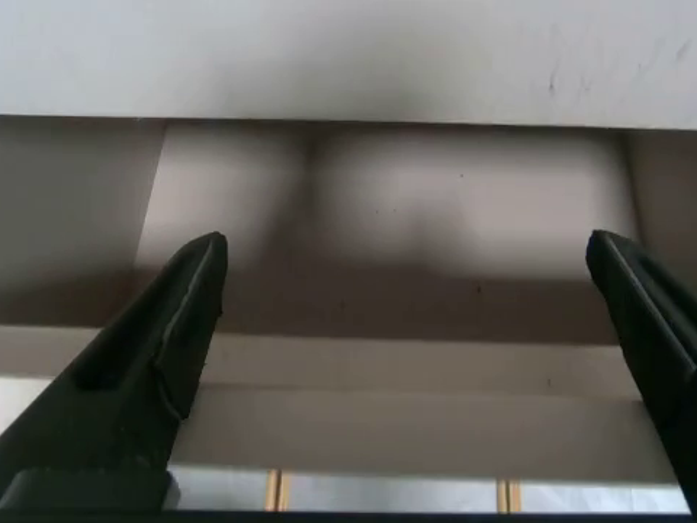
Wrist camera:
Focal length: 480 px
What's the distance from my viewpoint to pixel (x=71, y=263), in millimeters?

roughly 254 millimeters

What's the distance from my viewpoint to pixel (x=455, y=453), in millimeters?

roughly 111 millimeters

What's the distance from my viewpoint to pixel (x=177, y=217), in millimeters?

roughly 310 millimeters

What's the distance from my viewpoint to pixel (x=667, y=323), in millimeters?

roughly 93 millimeters

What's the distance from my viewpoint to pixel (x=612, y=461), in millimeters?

roughly 105 millimeters

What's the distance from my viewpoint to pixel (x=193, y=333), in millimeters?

roughly 105 millimeters

